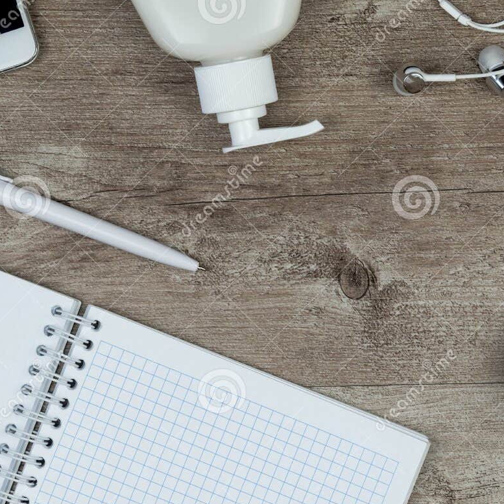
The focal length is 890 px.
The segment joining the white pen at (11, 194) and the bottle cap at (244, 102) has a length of 10 centimetres.
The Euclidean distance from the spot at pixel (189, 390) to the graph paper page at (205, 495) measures 4 centimetres.
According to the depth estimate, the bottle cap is 32 centimetres from the camera.
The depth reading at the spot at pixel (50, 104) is 35 centimetres.
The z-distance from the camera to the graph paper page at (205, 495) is 36 centimetres.
